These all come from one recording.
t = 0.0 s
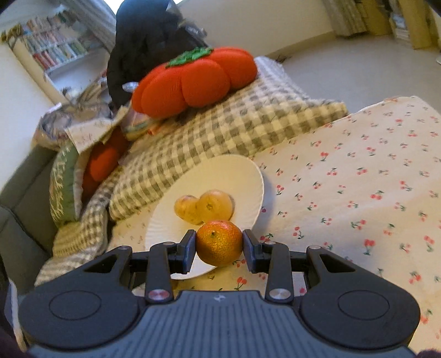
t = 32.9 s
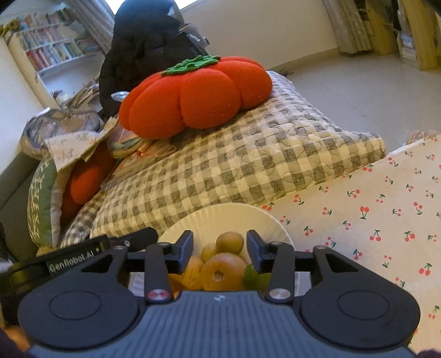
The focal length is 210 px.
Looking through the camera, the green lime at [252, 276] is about 17.1 cm away.
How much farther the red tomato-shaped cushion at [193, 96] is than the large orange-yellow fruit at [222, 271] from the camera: 14.9 cm.
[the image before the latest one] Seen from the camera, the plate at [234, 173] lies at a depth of 31.4 cm.
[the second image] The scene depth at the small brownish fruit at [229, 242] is 21.8 cm.
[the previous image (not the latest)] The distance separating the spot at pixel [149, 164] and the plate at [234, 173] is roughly 23.9 cm.
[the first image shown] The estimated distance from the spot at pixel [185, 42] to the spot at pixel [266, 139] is 83.0 cm.
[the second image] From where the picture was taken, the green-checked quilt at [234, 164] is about 29.4 cm away.
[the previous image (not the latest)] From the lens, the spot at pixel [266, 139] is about 35.2 cm away.
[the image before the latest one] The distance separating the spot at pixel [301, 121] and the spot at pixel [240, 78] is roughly 20.4 cm.
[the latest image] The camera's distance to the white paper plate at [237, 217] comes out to 24.3 cm.
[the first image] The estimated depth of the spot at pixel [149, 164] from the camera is 46.1 cm.
